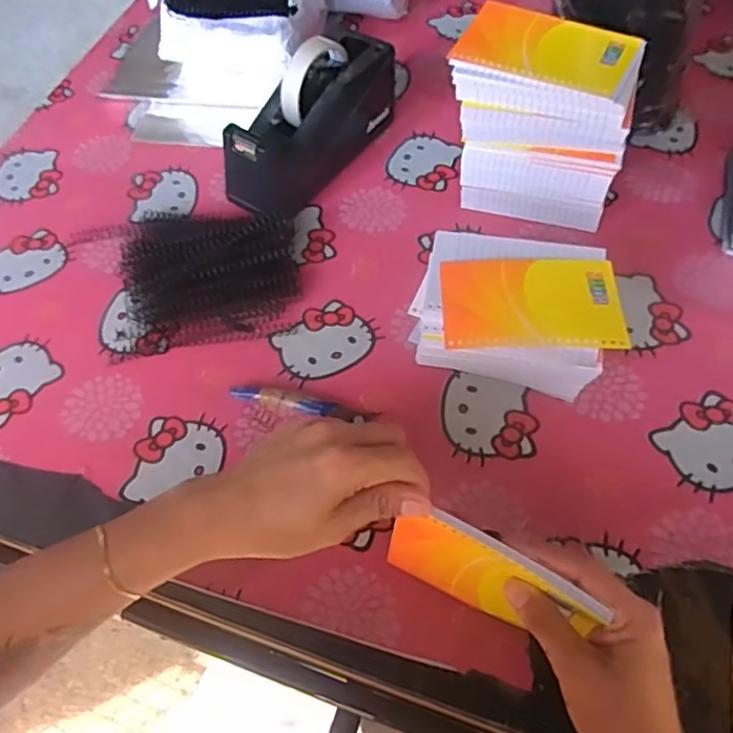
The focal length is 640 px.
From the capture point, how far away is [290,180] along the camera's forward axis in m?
0.610

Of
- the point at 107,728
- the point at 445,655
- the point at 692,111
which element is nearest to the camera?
the point at 445,655

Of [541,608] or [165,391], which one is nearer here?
[541,608]

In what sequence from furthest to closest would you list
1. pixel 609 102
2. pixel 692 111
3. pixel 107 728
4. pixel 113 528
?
1. pixel 107 728
2. pixel 692 111
3. pixel 609 102
4. pixel 113 528

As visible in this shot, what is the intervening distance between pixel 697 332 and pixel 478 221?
222 millimetres

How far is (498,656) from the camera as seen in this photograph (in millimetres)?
425

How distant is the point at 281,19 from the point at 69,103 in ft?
0.943

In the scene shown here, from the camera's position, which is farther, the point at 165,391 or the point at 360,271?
the point at 360,271

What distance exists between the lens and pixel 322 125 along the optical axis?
608 millimetres

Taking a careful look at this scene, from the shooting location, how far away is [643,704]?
0.343 meters

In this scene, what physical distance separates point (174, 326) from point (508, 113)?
34.0 centimetres

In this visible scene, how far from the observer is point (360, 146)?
2.256 ft

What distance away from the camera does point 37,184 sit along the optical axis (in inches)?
26.65

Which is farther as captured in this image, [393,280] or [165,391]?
[393,280]

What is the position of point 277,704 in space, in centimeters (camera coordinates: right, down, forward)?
(-8.0, 30.3, 57.4)

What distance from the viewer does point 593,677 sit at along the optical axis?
0.354 metres

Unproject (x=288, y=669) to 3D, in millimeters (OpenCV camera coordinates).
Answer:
(-57, 217, 458)

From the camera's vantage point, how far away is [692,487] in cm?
48.8

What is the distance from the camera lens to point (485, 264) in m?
0.501

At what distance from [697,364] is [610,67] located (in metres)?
0.249

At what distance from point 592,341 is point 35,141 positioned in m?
0.647

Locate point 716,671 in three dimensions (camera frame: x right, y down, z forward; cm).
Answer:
(22.4, 19.5, 42.4)

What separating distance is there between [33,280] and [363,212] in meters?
0.336
